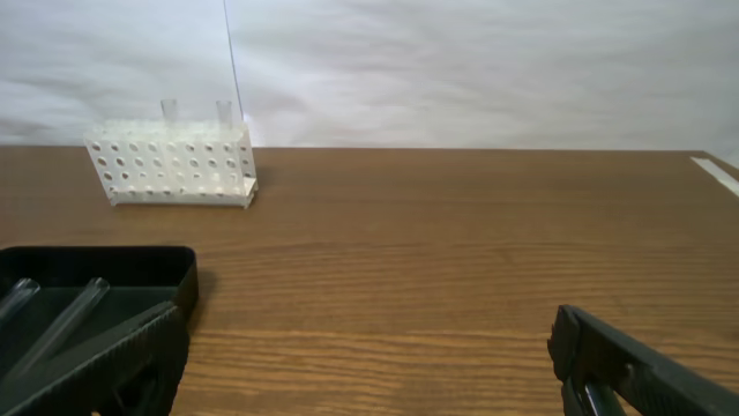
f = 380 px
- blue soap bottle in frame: false
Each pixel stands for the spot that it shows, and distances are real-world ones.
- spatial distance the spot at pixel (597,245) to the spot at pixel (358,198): 11.3 in
